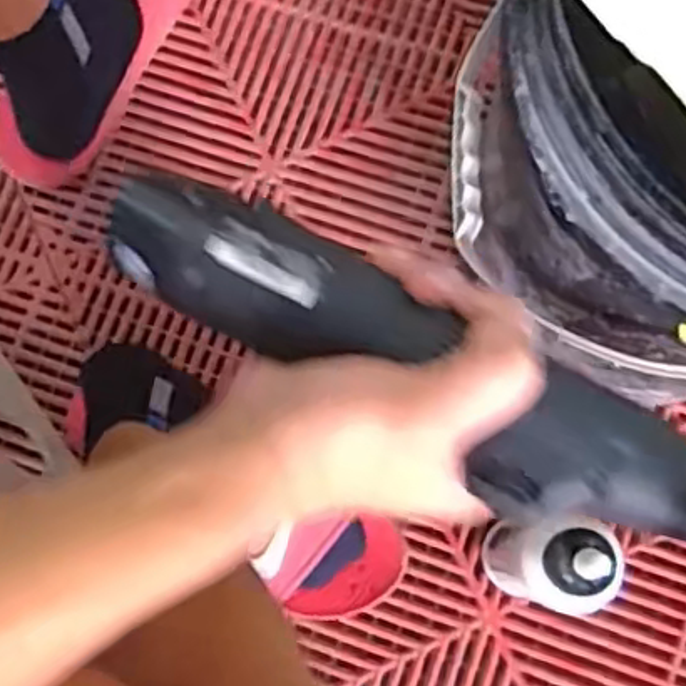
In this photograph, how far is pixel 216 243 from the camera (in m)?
0.35

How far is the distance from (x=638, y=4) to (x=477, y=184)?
0.861 ft

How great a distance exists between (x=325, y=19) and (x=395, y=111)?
105 millimetres

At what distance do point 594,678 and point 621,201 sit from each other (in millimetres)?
428

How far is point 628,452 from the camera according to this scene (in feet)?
1.04

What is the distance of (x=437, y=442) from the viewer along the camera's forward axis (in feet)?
1.02

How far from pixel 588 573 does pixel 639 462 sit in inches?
9.52

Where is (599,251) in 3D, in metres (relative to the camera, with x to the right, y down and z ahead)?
(0.121, -0.043, 0.459)

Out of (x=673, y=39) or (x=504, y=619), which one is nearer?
(x=673, y=39)

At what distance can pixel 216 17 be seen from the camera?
2.689 feet

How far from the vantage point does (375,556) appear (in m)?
0.70

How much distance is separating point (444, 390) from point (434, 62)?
556 millimetres

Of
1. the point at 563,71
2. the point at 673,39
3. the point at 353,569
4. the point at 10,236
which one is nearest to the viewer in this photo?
the point at 673,39

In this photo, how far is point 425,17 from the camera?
0.82m

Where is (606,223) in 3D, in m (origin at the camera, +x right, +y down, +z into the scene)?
(0.119, -0.054, 0.442)

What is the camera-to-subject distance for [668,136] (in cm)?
37.4

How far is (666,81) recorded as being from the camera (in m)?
0.36

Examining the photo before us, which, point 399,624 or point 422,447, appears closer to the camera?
point 422,447

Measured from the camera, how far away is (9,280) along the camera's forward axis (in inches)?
30.39

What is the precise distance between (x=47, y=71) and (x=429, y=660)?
52.5 cm

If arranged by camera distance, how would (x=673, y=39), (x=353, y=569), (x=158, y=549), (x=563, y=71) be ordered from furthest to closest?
(x=353, y=569) > (x=563, y=71) > (x=673, y=39) > (x=158, y=549)

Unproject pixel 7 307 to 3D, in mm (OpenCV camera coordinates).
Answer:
(-273, -29, 768)
